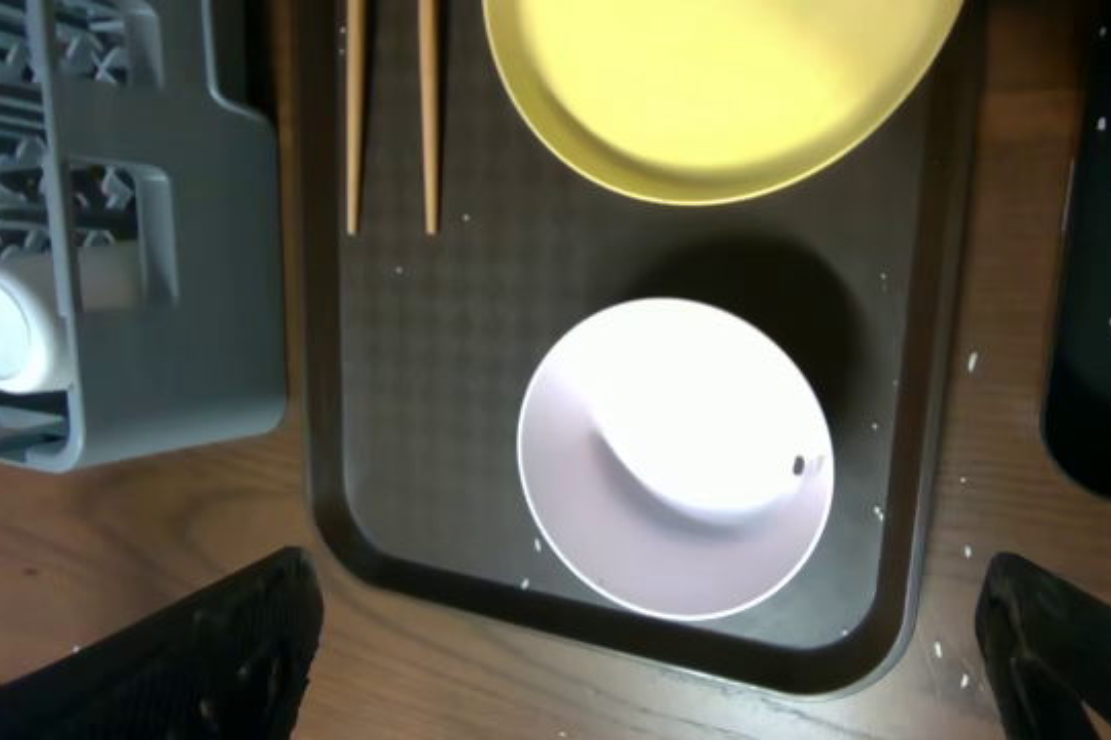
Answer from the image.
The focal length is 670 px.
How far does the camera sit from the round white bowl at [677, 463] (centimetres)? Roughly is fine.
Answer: 29
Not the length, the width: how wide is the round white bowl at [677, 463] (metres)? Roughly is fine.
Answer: 0.12
